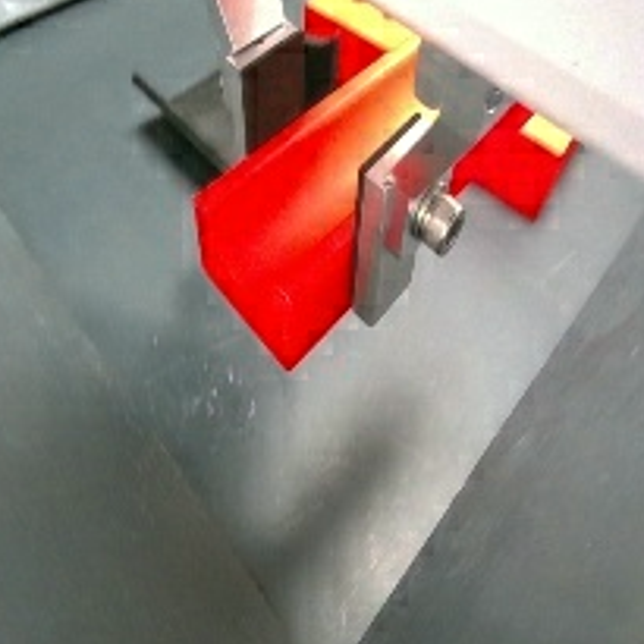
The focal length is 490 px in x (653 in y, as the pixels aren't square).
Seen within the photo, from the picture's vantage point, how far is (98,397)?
0.256 m

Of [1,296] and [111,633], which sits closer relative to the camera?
[111,633]

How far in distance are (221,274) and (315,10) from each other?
34.5cm

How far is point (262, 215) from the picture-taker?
12.9cm

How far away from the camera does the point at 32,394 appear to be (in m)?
0.226

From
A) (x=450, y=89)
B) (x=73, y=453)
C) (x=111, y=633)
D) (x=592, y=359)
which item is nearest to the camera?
(x=450, y=89)

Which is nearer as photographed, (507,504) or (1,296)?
(507,504)

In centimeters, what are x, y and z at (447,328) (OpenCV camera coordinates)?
(8.3, 0.3, 32.9)

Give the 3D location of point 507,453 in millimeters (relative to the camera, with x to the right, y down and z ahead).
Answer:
(100, 54, 268)

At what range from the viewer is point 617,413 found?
0.243 m

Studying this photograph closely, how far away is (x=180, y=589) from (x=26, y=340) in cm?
13.4

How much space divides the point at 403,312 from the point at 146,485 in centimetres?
18.3

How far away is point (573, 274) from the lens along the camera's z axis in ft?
1.188

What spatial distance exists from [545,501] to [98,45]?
0.465m

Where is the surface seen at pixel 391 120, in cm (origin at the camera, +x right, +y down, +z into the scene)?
(2.1, -4.7, 15.5)

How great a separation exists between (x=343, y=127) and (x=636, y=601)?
0.503 feet

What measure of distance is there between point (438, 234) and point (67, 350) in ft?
0.763

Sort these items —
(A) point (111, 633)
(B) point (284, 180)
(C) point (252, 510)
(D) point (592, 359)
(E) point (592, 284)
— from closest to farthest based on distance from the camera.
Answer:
1. (B) point (284, 180)
2. (A) point (111, 633)
3. (C) point (252, 510)
4. (D) point (592, 359)
5. (E) point (592, 284)

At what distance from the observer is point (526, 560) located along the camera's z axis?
0.678ft

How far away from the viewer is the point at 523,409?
0.291 metres

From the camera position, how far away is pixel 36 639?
150mm

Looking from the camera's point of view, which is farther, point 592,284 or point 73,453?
point 592,284

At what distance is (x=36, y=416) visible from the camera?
21.7cm
